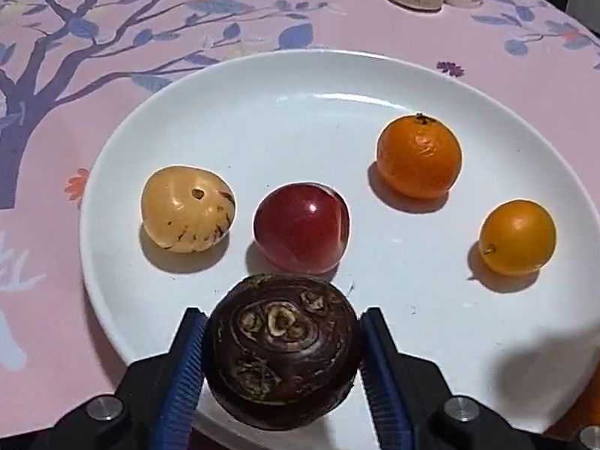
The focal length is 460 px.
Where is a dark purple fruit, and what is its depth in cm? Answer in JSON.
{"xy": [281, 362], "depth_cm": 10.0}
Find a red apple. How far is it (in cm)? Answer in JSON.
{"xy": [302, 223], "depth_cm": 17.9}
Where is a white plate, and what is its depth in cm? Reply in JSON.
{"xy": [269, 121], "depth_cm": 27.4}
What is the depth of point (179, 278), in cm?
19.8
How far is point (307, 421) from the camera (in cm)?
10.2
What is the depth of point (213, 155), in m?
0.252
